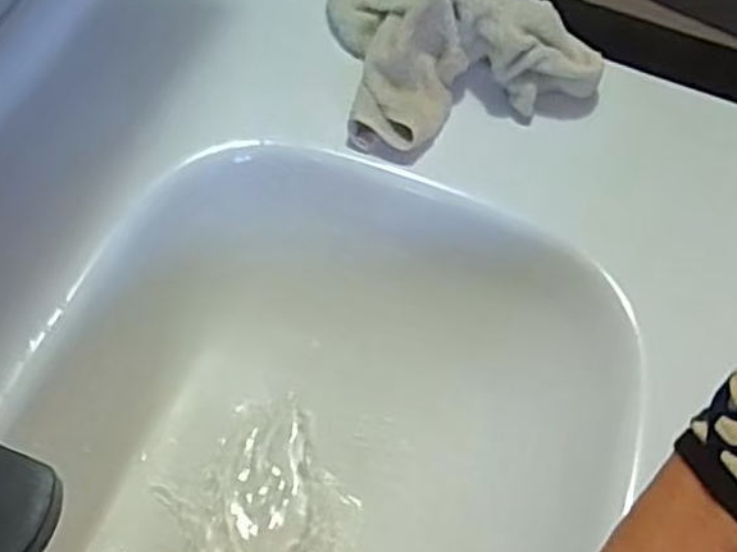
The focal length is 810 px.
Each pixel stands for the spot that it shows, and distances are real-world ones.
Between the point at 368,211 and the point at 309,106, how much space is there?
4.03 inches

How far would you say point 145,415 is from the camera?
0.51 metres

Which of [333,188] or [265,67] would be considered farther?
[265,67]

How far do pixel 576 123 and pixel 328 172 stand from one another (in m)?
0.16

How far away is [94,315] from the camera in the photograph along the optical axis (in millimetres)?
501

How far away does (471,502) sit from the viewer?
497mm

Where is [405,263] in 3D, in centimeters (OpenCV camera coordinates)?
(2.3, -0.8, 50.1)

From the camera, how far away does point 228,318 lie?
0.51m

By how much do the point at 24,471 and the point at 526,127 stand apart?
0.36 metres

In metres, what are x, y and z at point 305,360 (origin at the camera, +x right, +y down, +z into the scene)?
(-0.040, 0.054, 0.521)

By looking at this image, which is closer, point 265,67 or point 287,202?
point 287,202

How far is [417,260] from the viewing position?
1.640 ft

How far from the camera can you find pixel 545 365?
1.634 ft

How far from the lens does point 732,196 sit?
1.779 feet

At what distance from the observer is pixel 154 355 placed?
51.2 centimetres

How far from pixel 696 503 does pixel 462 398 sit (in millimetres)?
204

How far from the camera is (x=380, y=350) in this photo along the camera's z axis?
516mm

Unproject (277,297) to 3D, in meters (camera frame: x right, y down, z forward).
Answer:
(-0.057, 0.013, 0.513)

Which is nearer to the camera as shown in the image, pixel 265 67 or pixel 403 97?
pixel 403 97

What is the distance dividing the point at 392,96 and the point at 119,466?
0.28 m

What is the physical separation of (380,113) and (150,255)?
16.5 cm
